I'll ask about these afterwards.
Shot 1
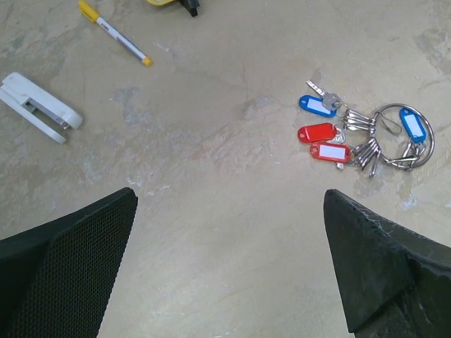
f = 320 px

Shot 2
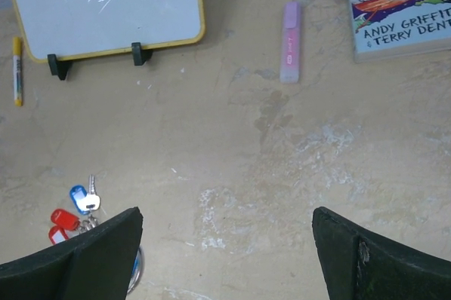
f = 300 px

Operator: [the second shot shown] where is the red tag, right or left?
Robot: left
